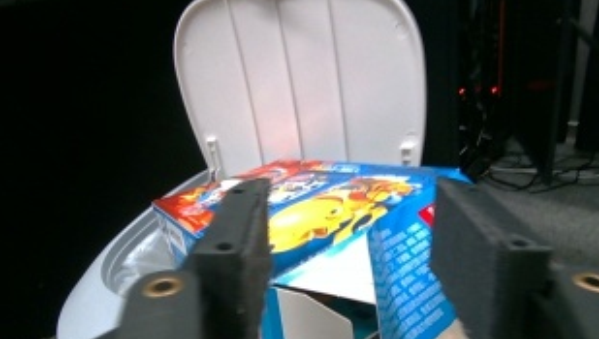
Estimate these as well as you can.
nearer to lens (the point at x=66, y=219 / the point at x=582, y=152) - the point at x=66, y=219
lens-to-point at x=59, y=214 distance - 1.27 m
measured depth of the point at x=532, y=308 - 0.07 m
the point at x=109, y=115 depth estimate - 1.26 m
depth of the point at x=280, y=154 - 0.29 m
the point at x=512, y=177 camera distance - 1.84 m
